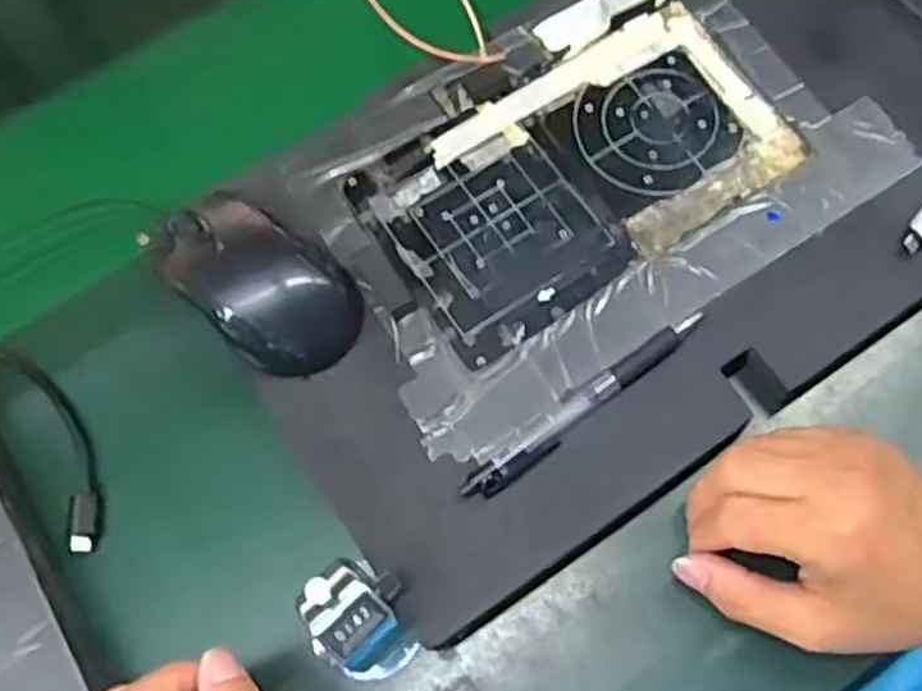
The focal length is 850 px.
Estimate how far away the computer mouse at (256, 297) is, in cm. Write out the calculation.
Edge pixels: (184, 207), (340, 362)
True size ~ 10.6 cm
Size in pixels = sqrt((340 - 184)**2 + (362 - 207)**2) = 220 px
Distance from the camera = focal length * true size / size in pixels = 850 * 10.6 / 220 = 41.0 cm
